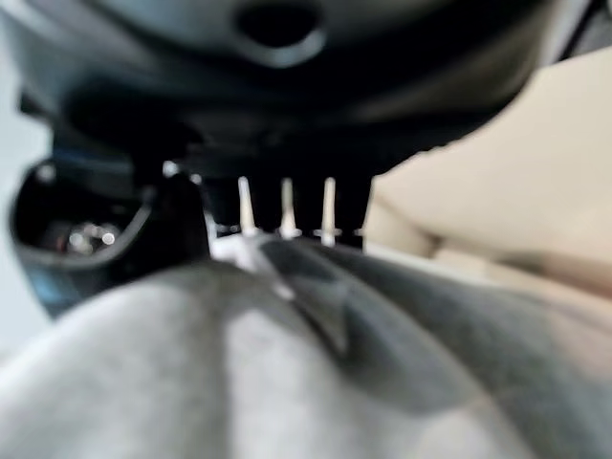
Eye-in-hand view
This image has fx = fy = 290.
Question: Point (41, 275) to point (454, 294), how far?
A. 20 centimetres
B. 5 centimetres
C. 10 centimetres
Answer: C. 10 centimetres

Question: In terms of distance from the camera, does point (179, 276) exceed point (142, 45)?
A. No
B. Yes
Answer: B. Yes

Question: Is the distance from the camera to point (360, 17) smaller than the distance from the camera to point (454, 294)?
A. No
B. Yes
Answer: B. Yes

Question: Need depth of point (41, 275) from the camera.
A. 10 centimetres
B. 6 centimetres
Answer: B. 6 centimetres

